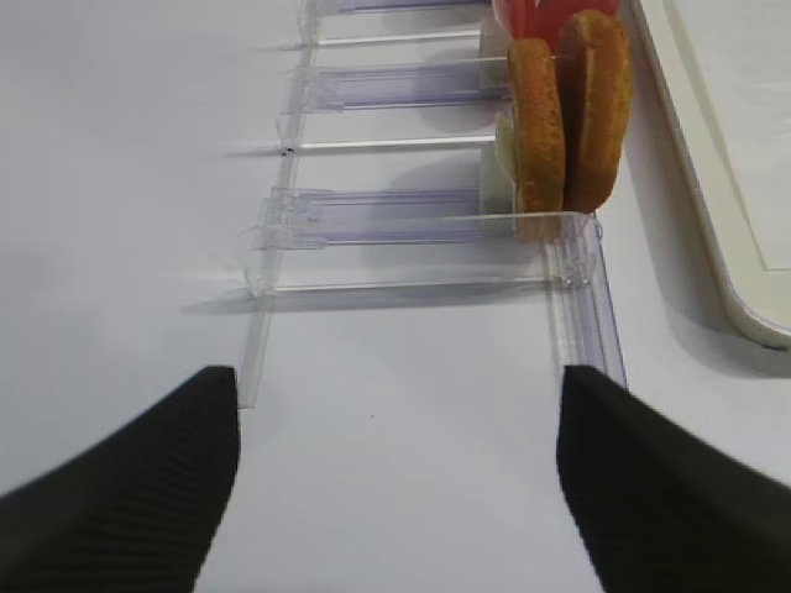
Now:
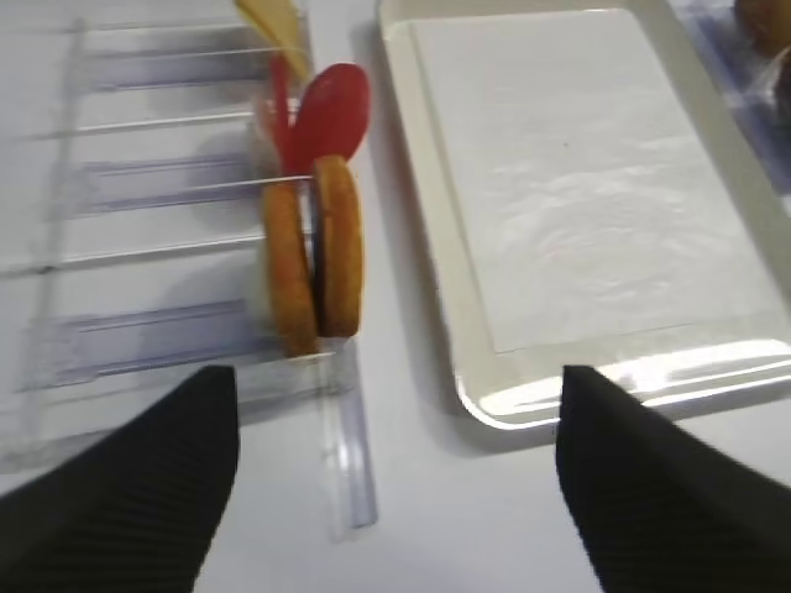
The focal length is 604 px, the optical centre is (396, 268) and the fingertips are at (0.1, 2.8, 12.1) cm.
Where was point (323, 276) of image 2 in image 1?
[580, 113]
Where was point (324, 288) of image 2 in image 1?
[581, 127]
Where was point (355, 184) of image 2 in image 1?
[620, 25]
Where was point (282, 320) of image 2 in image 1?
[529, 161]
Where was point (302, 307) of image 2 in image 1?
[554, 146]
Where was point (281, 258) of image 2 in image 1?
[532, 92]
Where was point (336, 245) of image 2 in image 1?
[599, 78]
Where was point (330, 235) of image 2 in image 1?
[592, 67]
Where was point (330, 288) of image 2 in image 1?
[588, 127]
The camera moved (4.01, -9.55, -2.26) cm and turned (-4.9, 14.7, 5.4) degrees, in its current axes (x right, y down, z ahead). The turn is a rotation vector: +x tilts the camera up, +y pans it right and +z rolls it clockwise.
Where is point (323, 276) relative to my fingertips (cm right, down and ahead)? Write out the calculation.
In image 1: (580, 113)
Lens distortion: small
Corrected for the turn = (580, 113) rotated by (4.9, -14.7, -5.4) degrees = (405, 55)
Shift in y = 55 − 276 = -221 px
Pixels from centre = 55 − 268 = -213 px
Depth = (focal length × move down − pixels from centre × move ahead) ÷ shift = (604 × (-9.55) − (-213) × (-2.26)) ÷ (-221) = (-5768.2 − 481.38) ÷ (-221) = -6249.58 ÷ (-221) = 28.3 cm
Right of the camera = (x − centre x) × depth ÷ focal length = (323 − 396) × 28.3 ÷ 604 = -3.4 cm
Down from the camera = (y − centre y) × depth ÷ focal length = (276 − 268) × 28.3 ÷ 604 = 0.4 cm
From the fingertips = (right, down, depth) − fingertips = (-3.4, 0.4, 28.3) − (0.1, 2.8, 12.1) = (-3.5, -2.4, 16.2) cm
Would closing now pinch that exact spot? no
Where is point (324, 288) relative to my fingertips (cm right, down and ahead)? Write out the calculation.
In image 1: (581, 127)
Lens distortion: small
Corrected for the turn = (581, 127) rotated by (4.9, -14.7, -5.4) degrees = (407, 69)
Shift in y = 69 − 288 = -219 px
Pixels from centre = 69 − 268 = -199 px
Depth = (focal length × move down − pixels from centre × move ahead) ÷ shift = (604 × (-9.55) − (-199) × (-2.26)) ÷ (-219) = (-5768.2 − 449.74) ÷ (-219) = -6217.94 ÷ (-219) = 28.4 cm
Right of the camera = (x − centre x) × depth ÷ focal length = (324 − 396) × 28.4 ÷ 604 = -3.4 cm
Down from the camera = (y − centre y) × depth ÷ focal length = (288 − 268) × 28.4 ÷ 604 = 0.9 cm
From the fingertips = (right, down, depth) − fingertips = (-3.4, 0.9, 28.4) − (0.1, 2.8, 12.1) = (-3.5, -1.9, 16.3) cm
Would closing now pinch that exact spot? no
